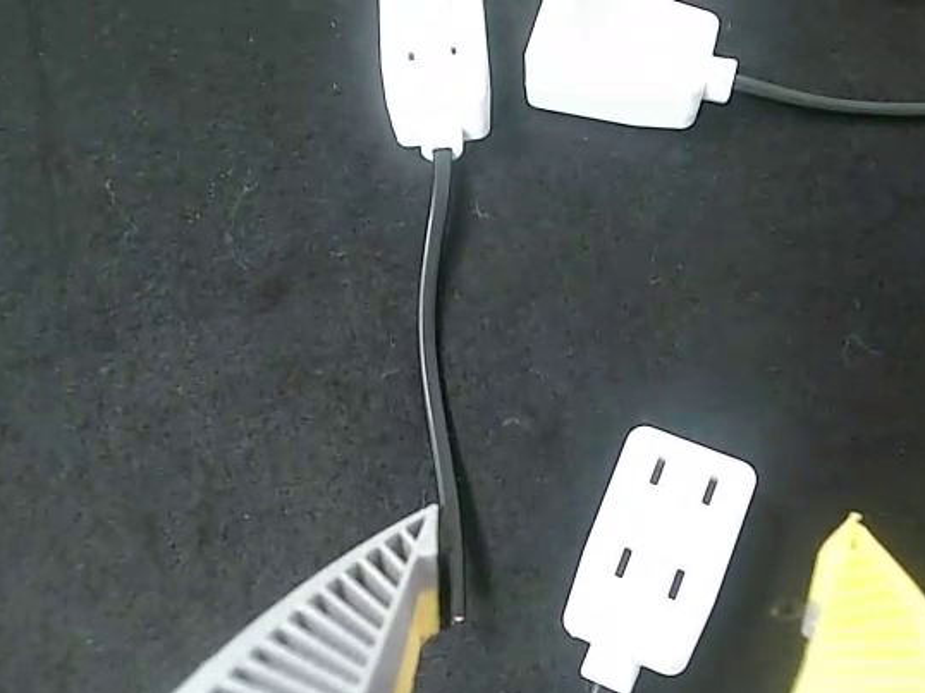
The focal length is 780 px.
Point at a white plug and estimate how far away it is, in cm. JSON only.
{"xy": [662, 540], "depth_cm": 16.6}
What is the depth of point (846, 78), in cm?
21.8
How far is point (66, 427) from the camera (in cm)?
20.8
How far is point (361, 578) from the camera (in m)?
0.113
